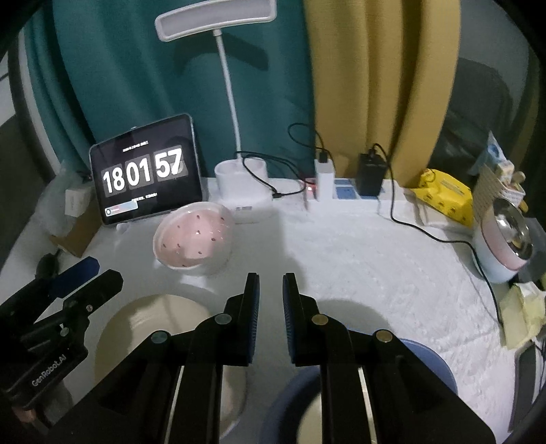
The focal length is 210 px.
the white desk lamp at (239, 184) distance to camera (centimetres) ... 35.0
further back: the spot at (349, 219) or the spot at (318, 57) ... spot at (349, 219)
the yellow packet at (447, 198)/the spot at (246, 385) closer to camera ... spot at (246, 385)
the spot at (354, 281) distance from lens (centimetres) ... 25.7
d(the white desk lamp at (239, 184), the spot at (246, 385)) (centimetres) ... 29.8
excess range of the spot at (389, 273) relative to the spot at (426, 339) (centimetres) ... 7.8
